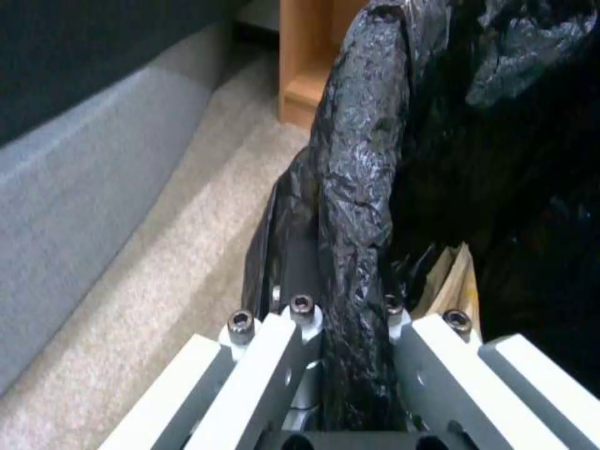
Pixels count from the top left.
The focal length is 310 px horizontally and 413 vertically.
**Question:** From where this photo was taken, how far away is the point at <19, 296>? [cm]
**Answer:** About 34.9 cm.

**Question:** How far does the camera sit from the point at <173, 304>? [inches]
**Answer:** About 17.4 in.

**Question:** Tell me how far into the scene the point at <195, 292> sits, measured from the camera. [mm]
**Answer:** About 458 mm.

